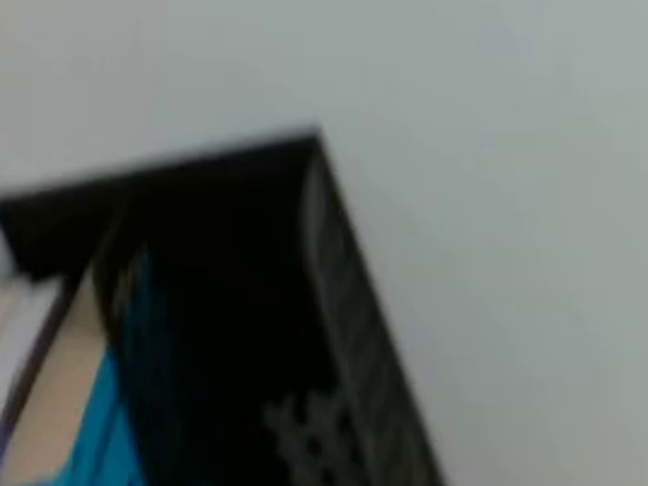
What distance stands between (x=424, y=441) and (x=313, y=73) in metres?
0.166

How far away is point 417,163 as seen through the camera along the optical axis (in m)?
0.584

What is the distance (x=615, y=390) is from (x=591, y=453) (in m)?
0.034

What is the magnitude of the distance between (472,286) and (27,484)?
21.9 centimetres

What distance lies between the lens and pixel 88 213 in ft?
1.972

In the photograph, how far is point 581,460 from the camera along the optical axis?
64.4cm

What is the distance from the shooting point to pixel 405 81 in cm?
56.7

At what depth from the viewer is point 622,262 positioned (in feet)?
1.948

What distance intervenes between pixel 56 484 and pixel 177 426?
0.352 ft

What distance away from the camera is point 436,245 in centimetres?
60.1

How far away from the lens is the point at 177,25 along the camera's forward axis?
56.9cm

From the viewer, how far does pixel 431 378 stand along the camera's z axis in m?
0.632

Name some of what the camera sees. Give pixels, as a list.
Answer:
- rack [366,402]

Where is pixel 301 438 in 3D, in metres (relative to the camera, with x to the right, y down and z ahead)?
(-0.010, 0.085, 0.646)

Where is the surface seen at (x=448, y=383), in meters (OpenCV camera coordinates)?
(0.054, 0.061, 0.633)
